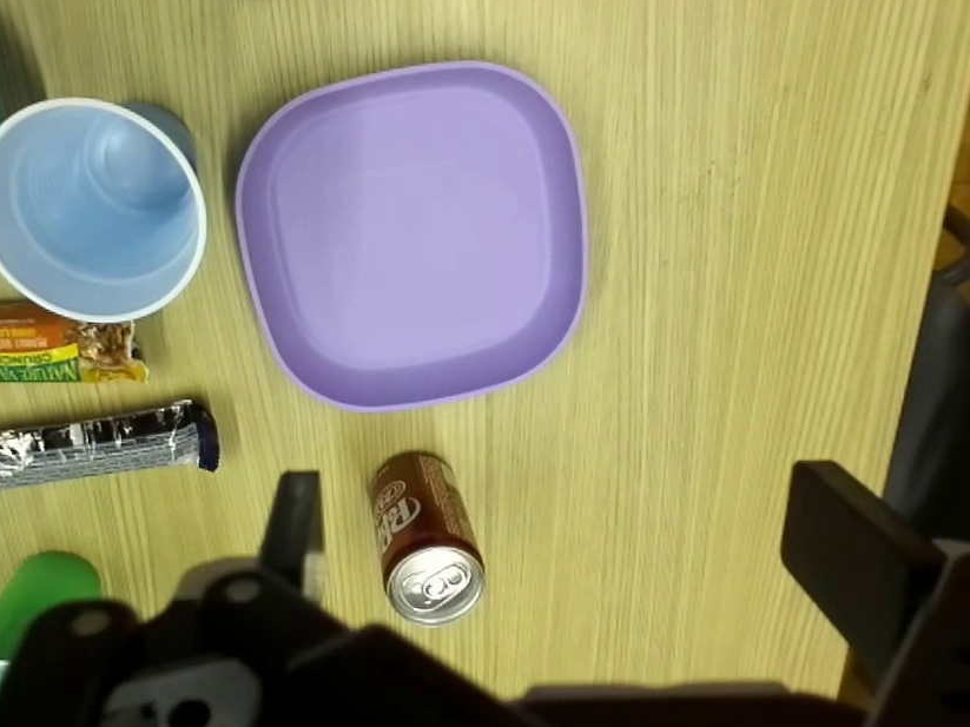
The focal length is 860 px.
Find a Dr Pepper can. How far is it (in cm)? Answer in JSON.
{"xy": [421, 520], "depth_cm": 49.1}
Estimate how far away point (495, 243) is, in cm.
49.4
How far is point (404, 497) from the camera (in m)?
0.511
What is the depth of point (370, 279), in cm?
49.7
